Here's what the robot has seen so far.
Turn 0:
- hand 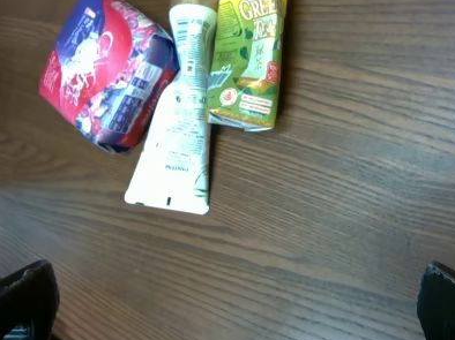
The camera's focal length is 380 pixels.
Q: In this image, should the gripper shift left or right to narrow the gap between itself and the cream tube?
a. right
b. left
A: b
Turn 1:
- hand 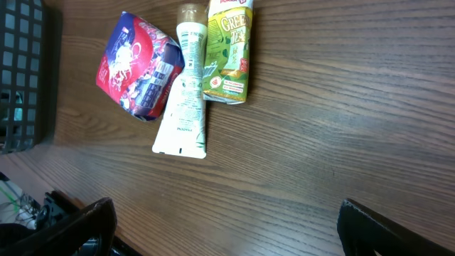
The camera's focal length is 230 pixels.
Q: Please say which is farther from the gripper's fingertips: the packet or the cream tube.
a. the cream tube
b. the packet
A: a
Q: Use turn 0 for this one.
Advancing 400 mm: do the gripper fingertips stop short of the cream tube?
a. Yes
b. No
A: b
